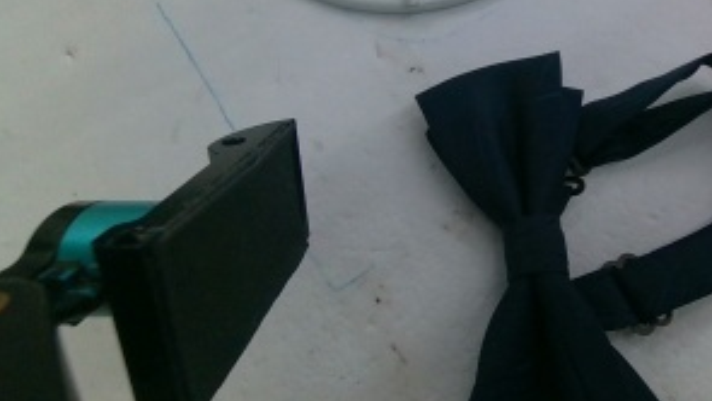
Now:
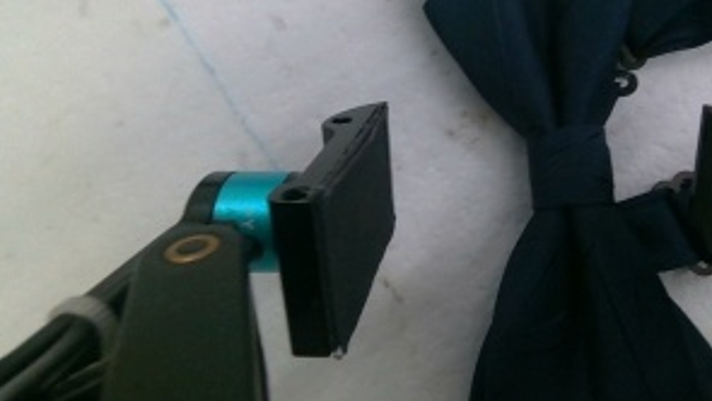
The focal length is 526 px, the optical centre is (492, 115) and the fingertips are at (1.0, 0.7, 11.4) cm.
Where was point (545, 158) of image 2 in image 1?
[515, 239]
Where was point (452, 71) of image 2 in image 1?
[447, 180]
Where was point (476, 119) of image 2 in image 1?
[465, 216]
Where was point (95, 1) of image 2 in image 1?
[183, 132]
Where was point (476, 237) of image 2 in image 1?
[466, 309]
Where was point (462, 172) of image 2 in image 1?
[454, 257]
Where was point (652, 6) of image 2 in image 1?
[592, 129]
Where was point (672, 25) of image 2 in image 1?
[608, 143]
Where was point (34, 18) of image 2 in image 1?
[138, 145]
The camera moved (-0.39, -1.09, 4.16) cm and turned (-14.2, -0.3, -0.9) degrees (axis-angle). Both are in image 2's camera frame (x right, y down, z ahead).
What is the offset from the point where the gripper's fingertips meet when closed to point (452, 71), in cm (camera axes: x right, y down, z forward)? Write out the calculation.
Same point in image 1: (447, 180)
Lens distortion: small
Without the rotation = (447, 180) rotated by (14.2, 0.3, 0.9) degrees = (450, 48)
Parallax in y = 48 - 71 = -23 px
Pixels from centre = 48 - 115 = -67 px
Depth = (focal length * move down - pixels from centre * move ahead) / parallax = (526 * (-1.09) - (-67) * 4.16) / (-23) = (-573.34 - (-278.72)) / (-23) = -294.62 / (-23) = 12.8 cm
Right of the camera = (x - centre x) * depth / focal length = (452 - 492) * 12.8 / 526 = -1.0 cm
Down from the camera = (y - centre y) * depth / focal length = (71 - 115) * 12.8 / 526 = -1.1 cm
From the fingertips = (right, down, depth) - fingertips = (-1.0, -1.1, 12.8) - (1.0, 0.7, 11.4) = (-2.0, -1.8, 1.4) cm
Between the fingers? no
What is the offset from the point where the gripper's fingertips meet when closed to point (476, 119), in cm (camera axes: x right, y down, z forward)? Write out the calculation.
Same point in image 1: (465, 216)
Lens distortion: small
Without the rotation = (465, 216) rotated by (14.2, 0.3, 0.9) degrees = (468, 84)
Parallax in y = 84 - 119 = -35 px
Pixels from centre = 84 - 115 = -31 px
Depth = (focal length * move down - pixels from centre * move ahead) / parallax = (526 * (-1.09) - (-31) * 4.16) / (-35) = (-573.34 - (-128.96)) / (-35) = -444.38 / (-35) = 12.7 cm
Right of the camera = (x - centre x) * depth / focal length = (476 - 492) * 12.7 / 526 = -0.4 cm
Down from the camera = (y - centre y) * depth / focal length = (119 - 115) * 12.7 / 526 = 0.1 cm
From the fingertips = (right, down, depth) - fingertips = (-0.4, 0.1, 12.7) - (1.0, 0.7, 11.4) = (-1.4, -0.6, 1.3) cm
Between the fingers? maybe
